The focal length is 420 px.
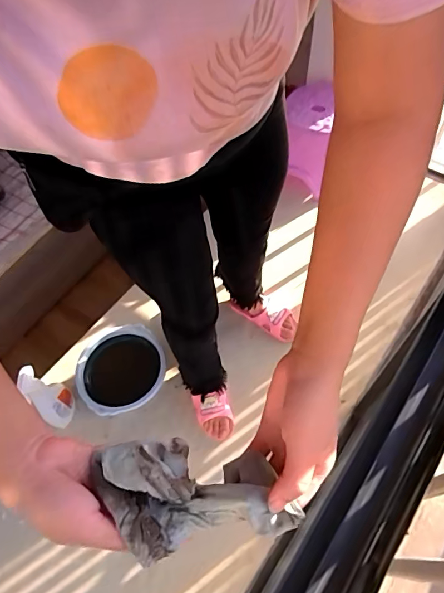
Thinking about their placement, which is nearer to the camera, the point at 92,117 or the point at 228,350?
the point at 92,117

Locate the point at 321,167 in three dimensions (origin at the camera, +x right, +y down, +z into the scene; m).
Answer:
(0.332, -0.430, 1.418)

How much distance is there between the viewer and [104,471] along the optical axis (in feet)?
1.022

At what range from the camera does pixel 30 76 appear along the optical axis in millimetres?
238

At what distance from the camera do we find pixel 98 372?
1.131m

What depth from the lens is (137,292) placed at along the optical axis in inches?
51.31

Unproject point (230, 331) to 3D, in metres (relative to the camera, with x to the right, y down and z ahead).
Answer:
(0.025, 0.108, 1.323)

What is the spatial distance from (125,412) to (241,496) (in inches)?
33.62

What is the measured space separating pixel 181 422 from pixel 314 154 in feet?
3.062

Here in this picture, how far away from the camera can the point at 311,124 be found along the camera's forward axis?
4.437ft

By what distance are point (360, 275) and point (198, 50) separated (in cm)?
18.7

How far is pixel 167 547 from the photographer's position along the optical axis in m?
0.310

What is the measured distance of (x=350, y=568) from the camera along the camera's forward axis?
1.318ft

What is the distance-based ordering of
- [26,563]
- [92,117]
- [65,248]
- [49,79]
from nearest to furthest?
[49,79] < [92,117] < [26,563] < [65,248]

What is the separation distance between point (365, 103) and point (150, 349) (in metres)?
0.927

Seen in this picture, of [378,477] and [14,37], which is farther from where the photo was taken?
[378,477]

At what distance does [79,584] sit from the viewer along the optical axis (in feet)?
3.069

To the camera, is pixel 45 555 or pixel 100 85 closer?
pixel 100 85

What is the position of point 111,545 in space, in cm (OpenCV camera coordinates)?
(-7.7, 17.3, 29.7)

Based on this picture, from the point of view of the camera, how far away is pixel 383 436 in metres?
0.462

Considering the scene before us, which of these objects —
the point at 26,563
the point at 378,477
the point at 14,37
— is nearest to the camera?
the point at 14,37

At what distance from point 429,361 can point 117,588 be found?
85.1 centimetres

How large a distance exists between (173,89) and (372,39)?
13.4 cm
